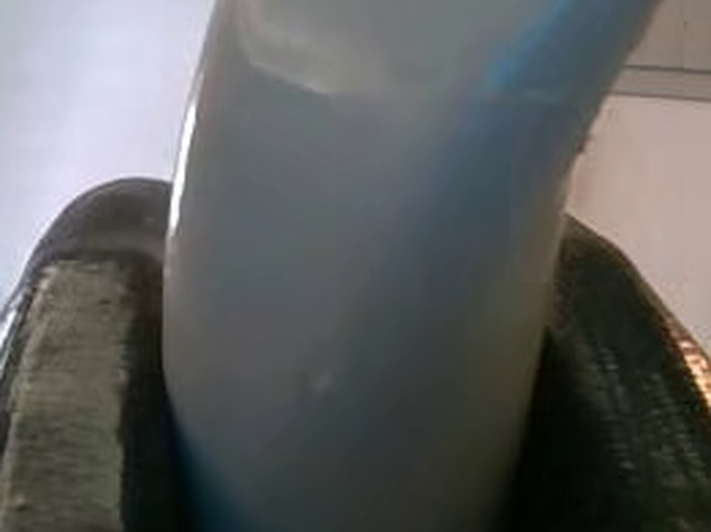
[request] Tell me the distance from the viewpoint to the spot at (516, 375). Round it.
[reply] Approx. 6 centimeters.
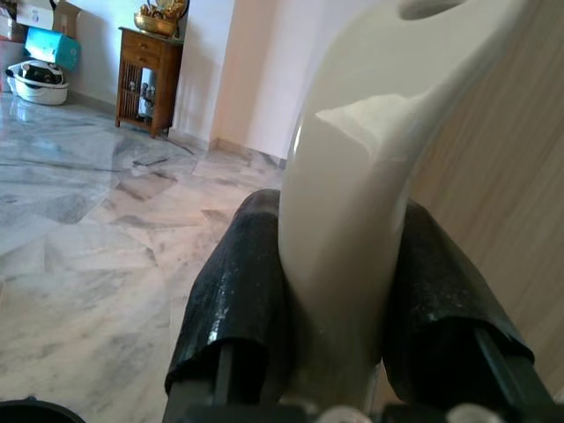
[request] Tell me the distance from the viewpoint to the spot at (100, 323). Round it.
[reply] Approx. 101 centimeters.
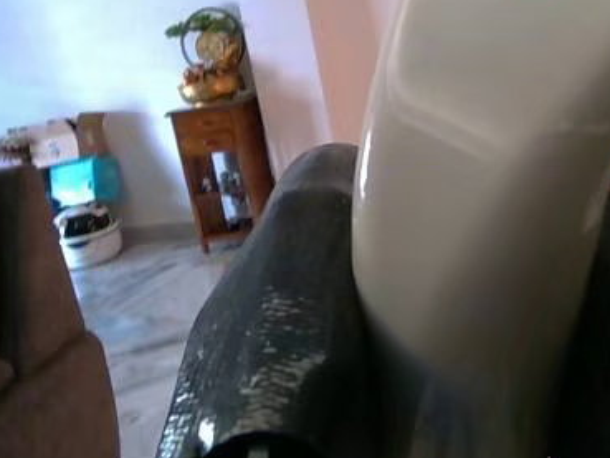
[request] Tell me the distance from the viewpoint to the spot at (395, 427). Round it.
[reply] Approx. 7 centimeters.
